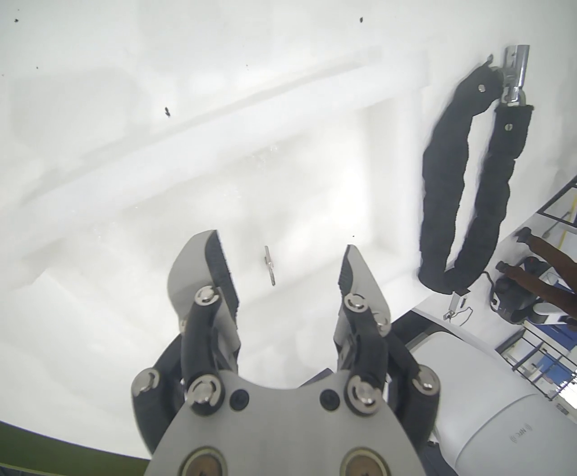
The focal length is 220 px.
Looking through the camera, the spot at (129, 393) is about 21.2 centimetres away.
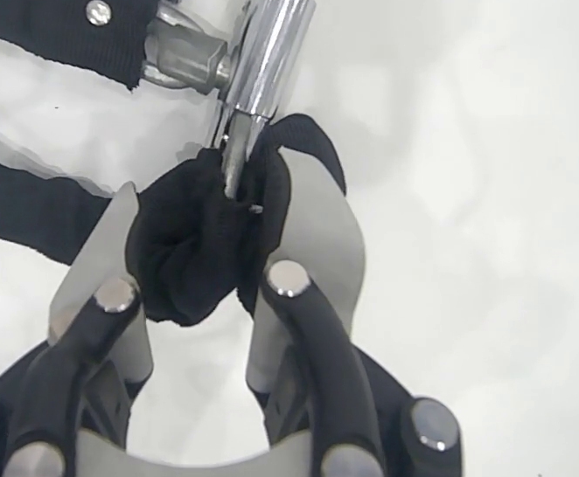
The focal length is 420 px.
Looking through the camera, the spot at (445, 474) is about 7.2 centimetres away.
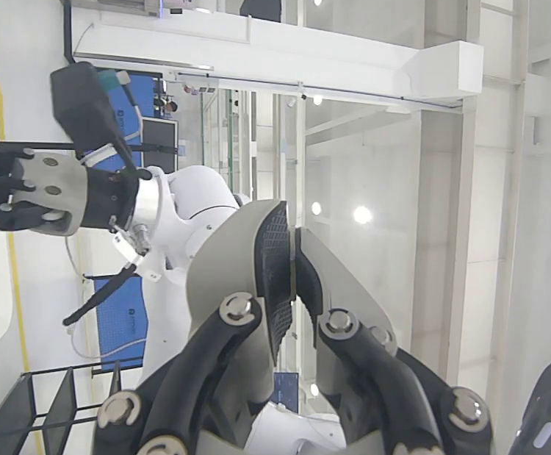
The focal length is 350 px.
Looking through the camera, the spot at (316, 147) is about 559.8 centimetres away.
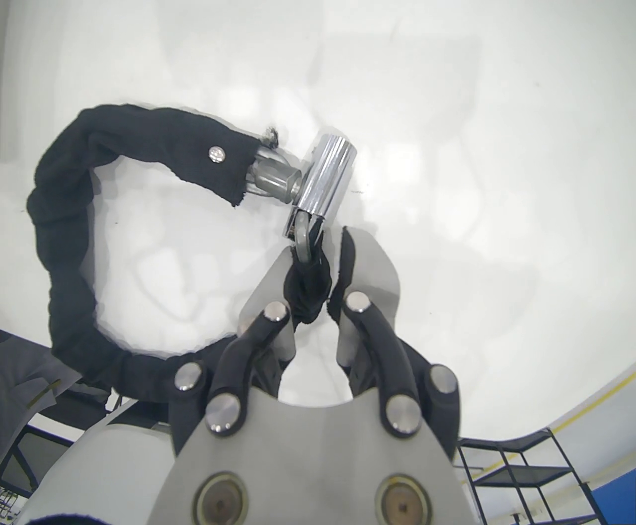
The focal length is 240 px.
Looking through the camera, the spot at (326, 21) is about 9.2 centimetres away.
